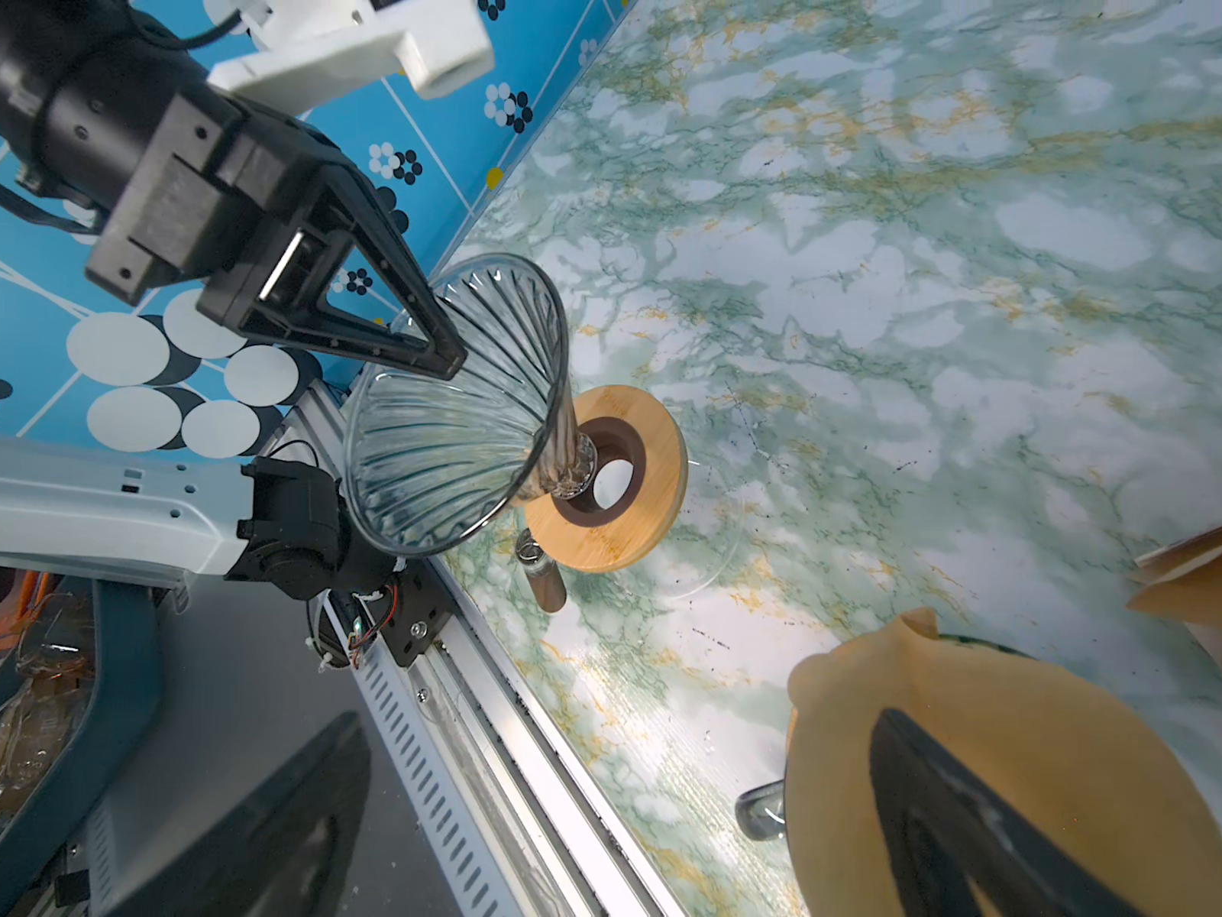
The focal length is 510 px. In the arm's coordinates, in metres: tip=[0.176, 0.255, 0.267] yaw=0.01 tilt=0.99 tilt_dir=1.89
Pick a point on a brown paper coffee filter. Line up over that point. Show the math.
Brown paper coffee filter: at (1061, 750)
Going straight down, the gripper lands at: (797, 716)
Error right in the image ≈ 0.086 m
Error up in the image ≈ -0.006 m
Image right, in the arm's axes = (cos(yaw), sin(yaw)) = (cos(0.01), sin(0.01)) = (1.000, 0.010)
Image up, in the arm's axes = (-sin(yaw), cos(yaw)) = (-0.010, 1.000)
Move = error right · image right + error up · image up = 0.086 · (1.000, 0.010) + (-0.006) · (-0.010, 1.000) = (0.086, -0.005) m
Target = tip + move = (0.176, 0.255) + (0.086, -0.005) = (0.262, 0.250) m
Length of the move = √(0.086² + (-0.005)²) = 0.086 m
Lined up already (within 0.02 m)? 0.086 ≥ 0.02, so no
